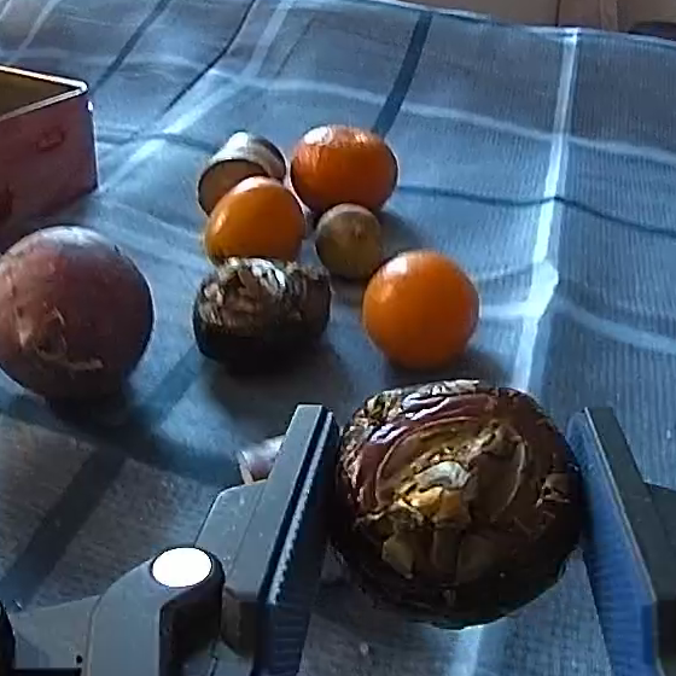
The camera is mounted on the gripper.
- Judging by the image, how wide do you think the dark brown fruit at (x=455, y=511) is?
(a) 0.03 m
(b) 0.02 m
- (a)
